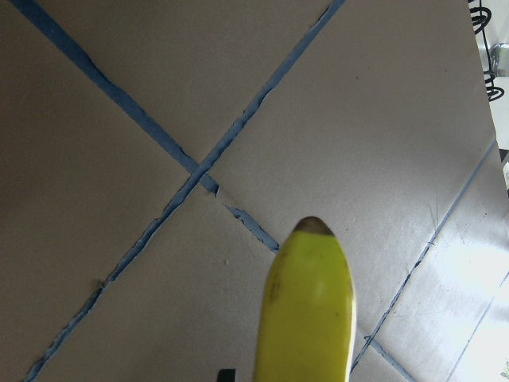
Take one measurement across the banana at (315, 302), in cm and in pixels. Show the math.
True span ≈ 3.5 cm
Opposite edges: (263, 297), (355, 306)
Span in the image = √((355 − 263)² + (306 − 297)²) = 92 px
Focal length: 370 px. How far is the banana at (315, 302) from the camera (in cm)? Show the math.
Distance = focal length × true span ÷ span in the image = 370 × 3.5 ÷ 92 = 14.1 cm
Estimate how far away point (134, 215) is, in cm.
27.2
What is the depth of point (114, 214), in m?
0.26
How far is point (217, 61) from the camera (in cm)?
28.1
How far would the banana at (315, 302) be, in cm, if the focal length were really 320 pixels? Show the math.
Distance = focal length × true span ÷ span in the image = 320 × 3.5 ÷ 92 = 12.2 cm
